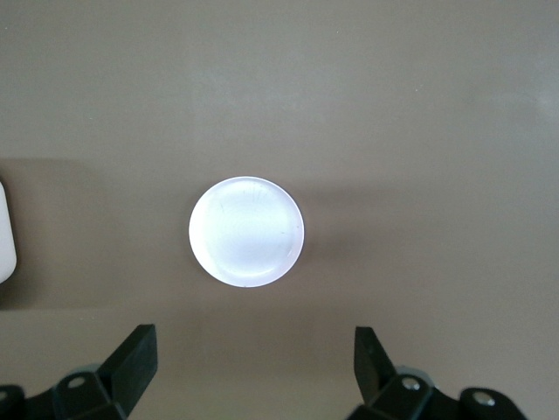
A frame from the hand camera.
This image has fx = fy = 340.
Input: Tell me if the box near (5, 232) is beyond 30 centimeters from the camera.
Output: Yep
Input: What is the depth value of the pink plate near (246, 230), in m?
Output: 0.559
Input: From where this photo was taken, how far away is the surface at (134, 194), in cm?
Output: 54.6
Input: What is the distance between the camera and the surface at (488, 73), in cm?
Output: 51.6
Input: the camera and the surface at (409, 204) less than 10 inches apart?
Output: Nope
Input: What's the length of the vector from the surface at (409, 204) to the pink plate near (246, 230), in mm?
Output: 272
